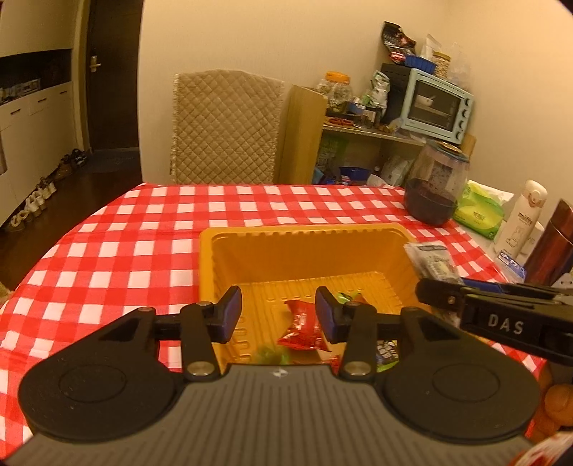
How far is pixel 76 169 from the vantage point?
209.1 cm

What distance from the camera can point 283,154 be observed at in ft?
4.31

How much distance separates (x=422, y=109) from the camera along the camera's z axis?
104.5cm

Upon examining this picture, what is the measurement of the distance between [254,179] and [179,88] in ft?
1.63

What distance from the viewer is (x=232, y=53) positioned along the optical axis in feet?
3.34

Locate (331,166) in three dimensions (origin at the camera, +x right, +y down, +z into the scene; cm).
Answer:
(27.3, -31.7, 137.6)

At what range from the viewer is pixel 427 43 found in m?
1.02

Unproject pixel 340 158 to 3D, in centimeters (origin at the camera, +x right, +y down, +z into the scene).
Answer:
(33.2, -36.9, 139.3)

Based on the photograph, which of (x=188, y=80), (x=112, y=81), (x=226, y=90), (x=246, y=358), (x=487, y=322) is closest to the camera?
(x=487, y=322)

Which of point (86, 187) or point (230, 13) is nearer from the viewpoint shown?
point (230, 13)

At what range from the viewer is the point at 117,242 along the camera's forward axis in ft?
1.11

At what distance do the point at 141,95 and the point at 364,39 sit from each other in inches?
44.73

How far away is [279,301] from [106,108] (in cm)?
303.3

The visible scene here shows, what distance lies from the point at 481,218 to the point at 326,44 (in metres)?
1.06

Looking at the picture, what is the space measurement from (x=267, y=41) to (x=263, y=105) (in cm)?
36.6

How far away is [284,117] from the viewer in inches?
49.53

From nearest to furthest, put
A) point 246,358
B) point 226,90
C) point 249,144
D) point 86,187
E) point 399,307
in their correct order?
point 246,358, point 399,307, point 226,90, point 249,144, point 86,187

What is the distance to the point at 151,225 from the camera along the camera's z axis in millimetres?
387

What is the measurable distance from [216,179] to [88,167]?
2.04 metres

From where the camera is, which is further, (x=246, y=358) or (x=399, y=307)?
(x=399, y=307)

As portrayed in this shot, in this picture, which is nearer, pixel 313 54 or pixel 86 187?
pixel 313 54

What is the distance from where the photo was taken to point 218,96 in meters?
0.93

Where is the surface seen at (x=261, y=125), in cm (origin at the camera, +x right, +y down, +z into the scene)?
(-7.2, -40.9, 102.9)
